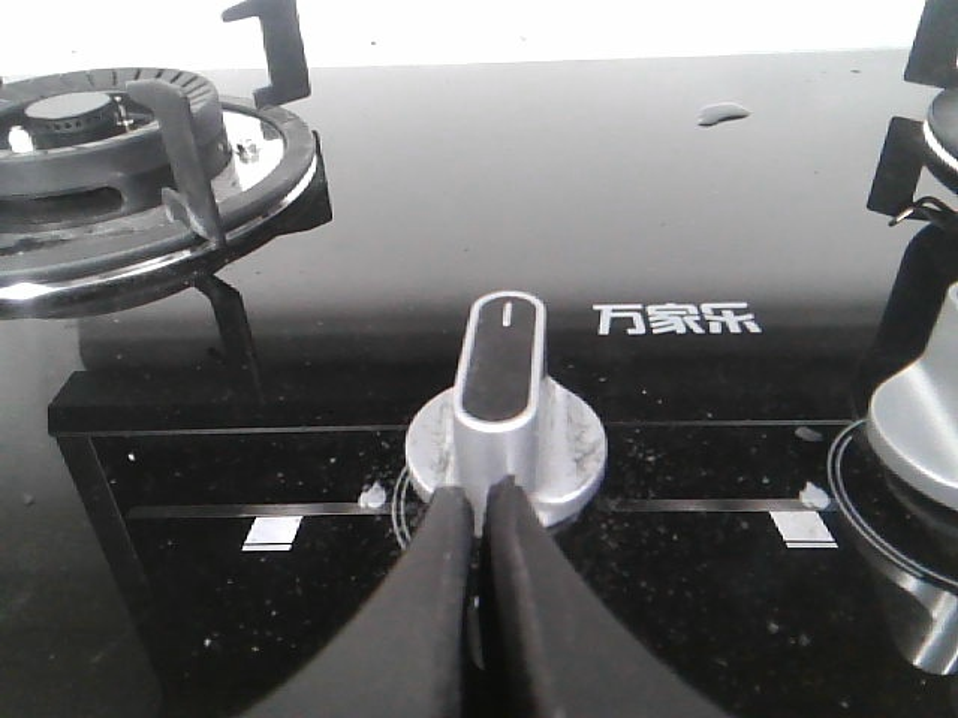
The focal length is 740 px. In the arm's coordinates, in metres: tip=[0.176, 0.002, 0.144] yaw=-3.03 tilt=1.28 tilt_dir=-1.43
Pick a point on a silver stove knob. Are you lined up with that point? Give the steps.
Silver stove knob: at (508, 401)
Spot straight below the gripper: (485, 648)
Error right in the picture: about 0.006 m
Error up in the picture: about 0.025 m
Picture right, in the arm's axes = (cos(yaw), sin(yaw)) = (cos(-3.03), sin(-3.03)) = (-0.994, -0.111)
Picture up, in the arm's axes = (-sin(yaw), cos(yaw)) = (0.111, -0.994)
Move = error right * picture right + error up * picture up = 0.006 * (-0.994, -0.111) + 0.025 * (0.111, -0.994) = (-0.003, -0.026) m
Target = tip + move = (0.176, 0.002) + (-0.003, -0.026) = (0.173, -0.024) m
Distance to move = sqrt((-0.003)^2 + (-0.026)^2) = 0.026 m
Lined up (within 0.02 m)? 0.026 >= 0.02, so no
